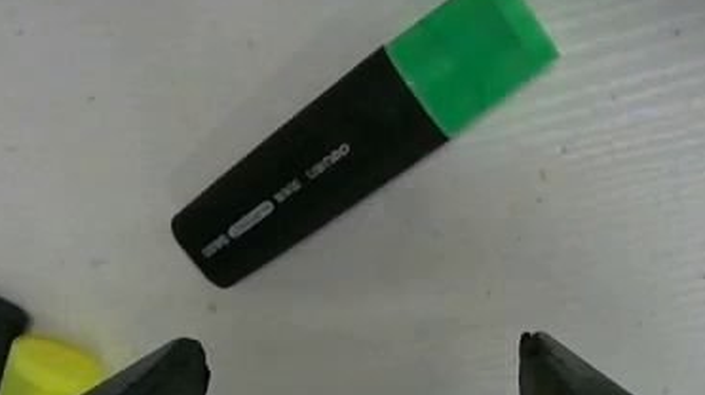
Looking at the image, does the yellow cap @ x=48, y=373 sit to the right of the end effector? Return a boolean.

false

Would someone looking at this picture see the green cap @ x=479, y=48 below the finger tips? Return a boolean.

False.

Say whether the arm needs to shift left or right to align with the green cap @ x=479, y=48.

I'd say right.

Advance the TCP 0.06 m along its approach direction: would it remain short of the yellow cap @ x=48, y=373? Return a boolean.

false

